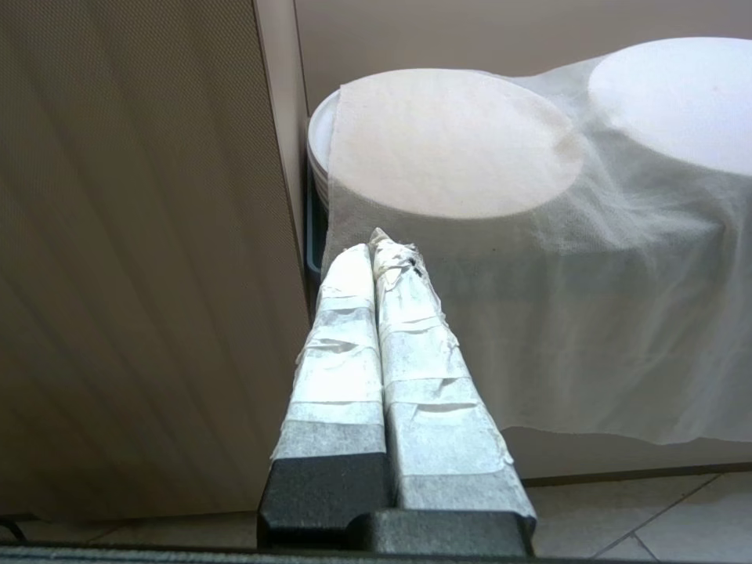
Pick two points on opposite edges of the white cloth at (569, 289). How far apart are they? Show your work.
True span ≈ 39.7 cm
Edge pixels: (569, 65), (569, 433)
Span in pixels = 433 − 65 = 368 px
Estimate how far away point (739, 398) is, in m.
0.511
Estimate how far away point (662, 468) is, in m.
0.666
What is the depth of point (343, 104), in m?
0.476
